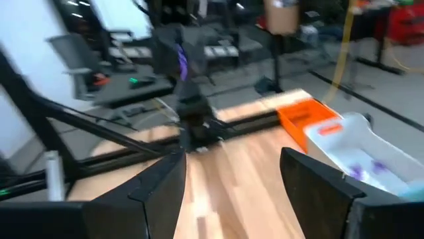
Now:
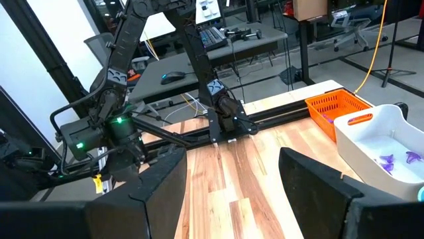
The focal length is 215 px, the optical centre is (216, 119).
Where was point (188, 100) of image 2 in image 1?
[160, 107]
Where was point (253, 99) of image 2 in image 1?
[226, 107]
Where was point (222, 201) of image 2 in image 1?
[189, 216]
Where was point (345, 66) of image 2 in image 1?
[313, 78]
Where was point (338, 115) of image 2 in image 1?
[309, 124]
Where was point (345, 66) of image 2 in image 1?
[313, 79]
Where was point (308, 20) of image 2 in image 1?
[280, 33]
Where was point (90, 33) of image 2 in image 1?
[54, 32]
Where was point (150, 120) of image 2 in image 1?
[116, 127]
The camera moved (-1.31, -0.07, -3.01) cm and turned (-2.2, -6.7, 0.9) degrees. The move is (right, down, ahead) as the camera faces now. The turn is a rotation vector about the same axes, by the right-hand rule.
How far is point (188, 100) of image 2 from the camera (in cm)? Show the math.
In image 1: (160, 107)
Lens distortion: small
Without the rotation = (160, 107) rotated by (2.2, 6.7, -0.9) degrees = (186, 100)
Disparity in x = 186 − 188 = -2 px, too small to triangulate
Depth ≈ 302.7 cm
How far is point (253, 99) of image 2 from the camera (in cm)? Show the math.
In image 1: (226, 107)
Lens distortion: small
Without the rotation = (226, 107) rotated by (2.2, 6.7, -0.9) degrees = (251, 98)
Disparity in x = 251 − 253 = -2 px, too small to triangulate
Depth ≈ 257.2 cm
